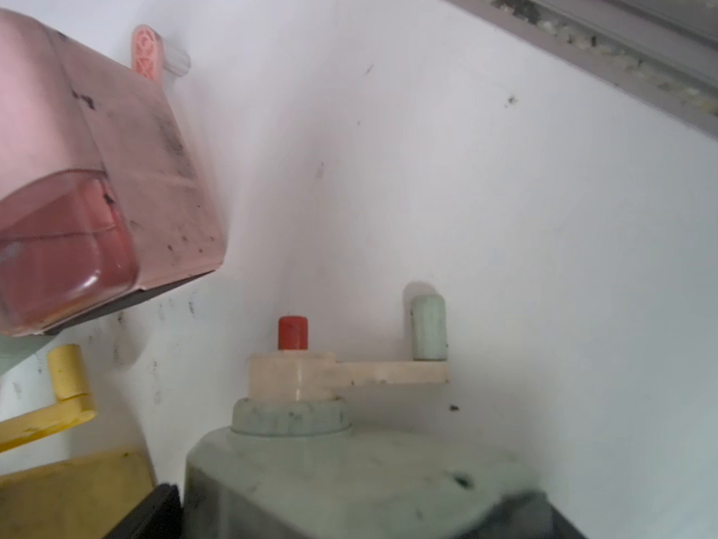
how far do the fingers have to go forward to get to the pink sharpener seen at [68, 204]
Give it in inches.
Answer:
1.5
The gripper needs to line up with the pink sharpener; what side-to-side move does that take, in inches?
Answer:
left by 3.1
